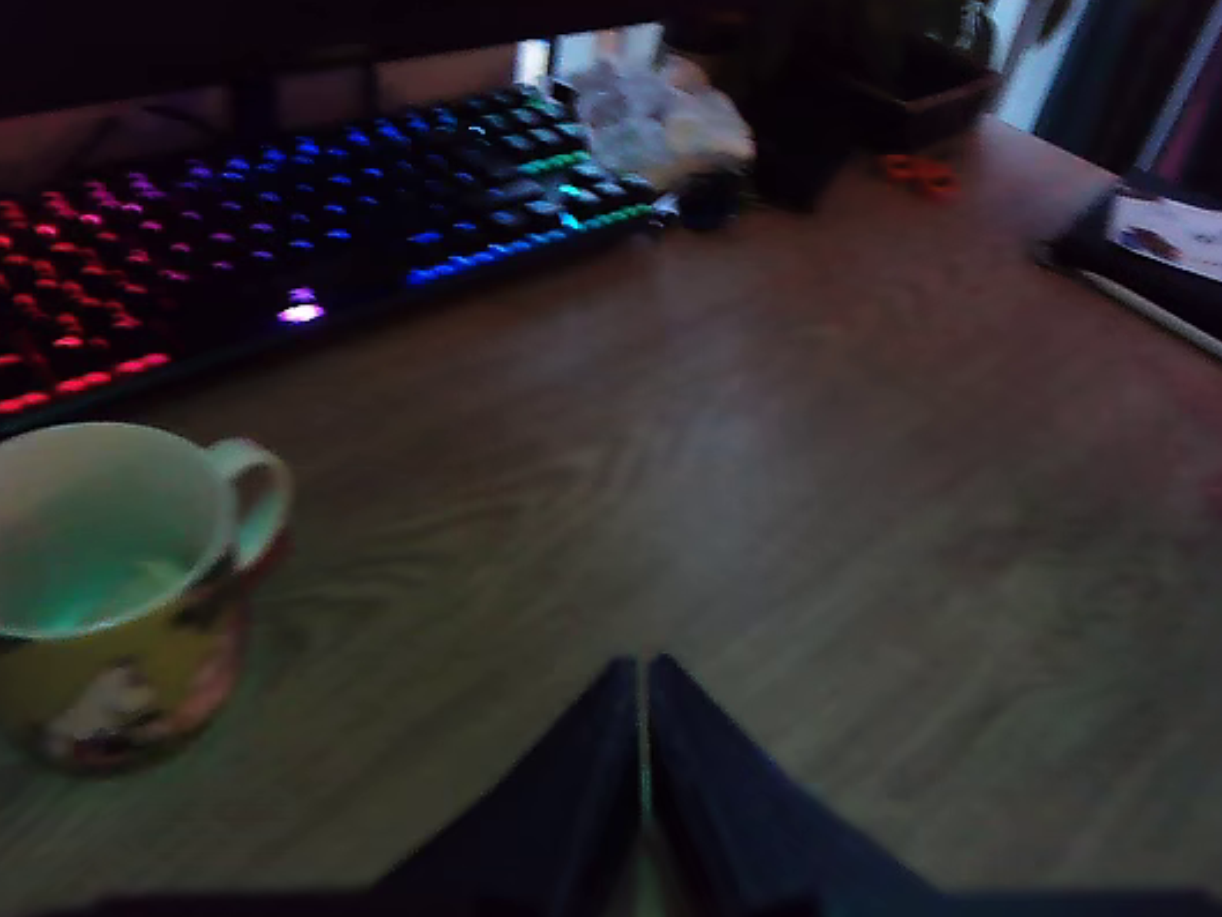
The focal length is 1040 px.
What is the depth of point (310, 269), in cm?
47.5
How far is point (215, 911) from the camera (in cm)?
5.5
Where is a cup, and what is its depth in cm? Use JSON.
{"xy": [86, 555], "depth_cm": 34.0}
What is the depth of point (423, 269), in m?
0.504
